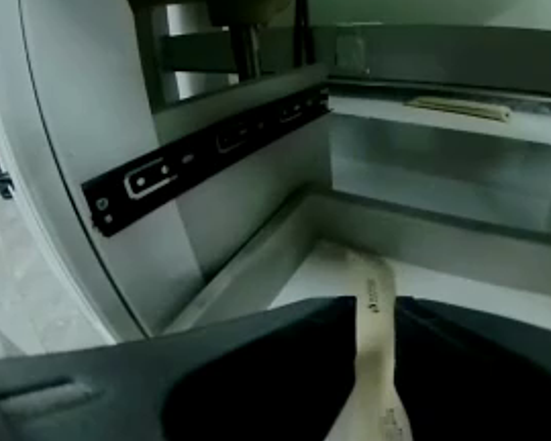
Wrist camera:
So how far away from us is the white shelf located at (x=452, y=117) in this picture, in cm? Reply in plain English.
Maybe 44.1cm.
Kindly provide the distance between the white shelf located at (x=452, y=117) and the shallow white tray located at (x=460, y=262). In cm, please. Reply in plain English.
Around 34.6cm, point to point.
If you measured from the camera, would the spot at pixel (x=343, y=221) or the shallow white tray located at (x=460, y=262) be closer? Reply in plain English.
The shallow white tray located at (x=460, y=262).
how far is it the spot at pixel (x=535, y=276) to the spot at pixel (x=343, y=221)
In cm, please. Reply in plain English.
Approximately 16.1cm.
